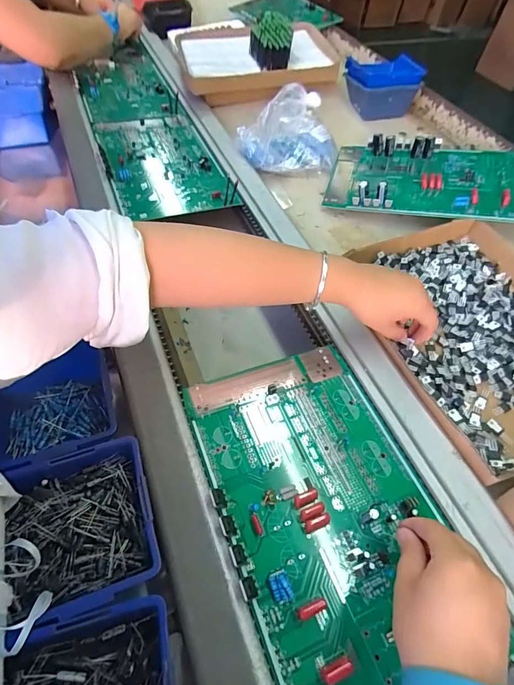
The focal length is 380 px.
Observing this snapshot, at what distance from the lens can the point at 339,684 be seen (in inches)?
10.38

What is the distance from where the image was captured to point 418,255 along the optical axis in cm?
52.4

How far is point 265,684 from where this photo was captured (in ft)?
0.837

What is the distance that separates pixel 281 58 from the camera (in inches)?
30.38

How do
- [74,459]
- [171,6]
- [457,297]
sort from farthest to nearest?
[171,6] > [457,297] > [74,459]

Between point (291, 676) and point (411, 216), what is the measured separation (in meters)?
0.562

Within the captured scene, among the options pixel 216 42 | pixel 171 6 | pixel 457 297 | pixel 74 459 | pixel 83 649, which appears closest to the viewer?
pixel 83 649

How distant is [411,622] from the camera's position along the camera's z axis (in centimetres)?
22.5

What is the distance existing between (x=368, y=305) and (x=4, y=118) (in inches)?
31.38

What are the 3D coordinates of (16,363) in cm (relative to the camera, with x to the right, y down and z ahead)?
(-18.2, 1.6, 28.2)

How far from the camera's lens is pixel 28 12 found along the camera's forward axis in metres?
0.755

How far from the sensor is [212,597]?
0.280 m

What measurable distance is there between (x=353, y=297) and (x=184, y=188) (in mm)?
404

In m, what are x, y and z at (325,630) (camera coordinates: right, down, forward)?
(0.051, 0.218, 0.281)

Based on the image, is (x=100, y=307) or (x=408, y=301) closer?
(x=100, y=307)

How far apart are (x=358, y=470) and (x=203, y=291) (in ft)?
0.732

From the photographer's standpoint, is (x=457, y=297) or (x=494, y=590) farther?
(x=457, y=297)

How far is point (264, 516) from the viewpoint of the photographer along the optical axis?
1.065ft

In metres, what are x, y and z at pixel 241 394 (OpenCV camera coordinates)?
(-0.016, 0.055, 0.396)

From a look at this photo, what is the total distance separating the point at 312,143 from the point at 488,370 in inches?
19.23

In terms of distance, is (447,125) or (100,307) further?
(447,125)

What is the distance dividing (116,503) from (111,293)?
18.5cm

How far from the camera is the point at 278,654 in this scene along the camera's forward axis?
0.887 ft
